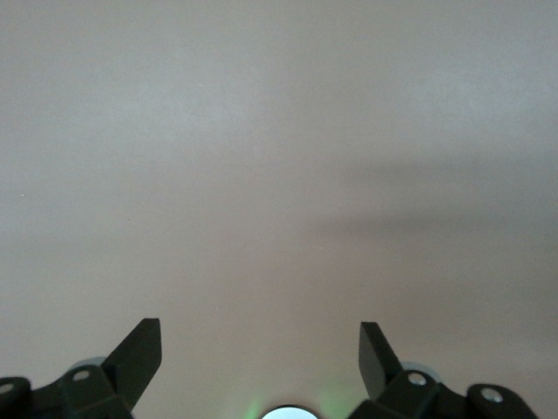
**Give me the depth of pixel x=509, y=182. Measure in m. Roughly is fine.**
Close to 0.57 meters.

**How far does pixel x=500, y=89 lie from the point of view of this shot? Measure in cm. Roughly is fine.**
Depth: 54 centimeters.

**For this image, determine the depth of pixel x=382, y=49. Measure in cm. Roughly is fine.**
About 53 centimeters from the camera.

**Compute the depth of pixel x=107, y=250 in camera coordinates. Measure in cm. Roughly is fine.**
Pixel x=107, y=250 sits about 63 centimeters away.

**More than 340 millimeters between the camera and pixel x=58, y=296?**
Yes.

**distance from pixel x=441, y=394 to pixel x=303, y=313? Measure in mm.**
558 millimeters

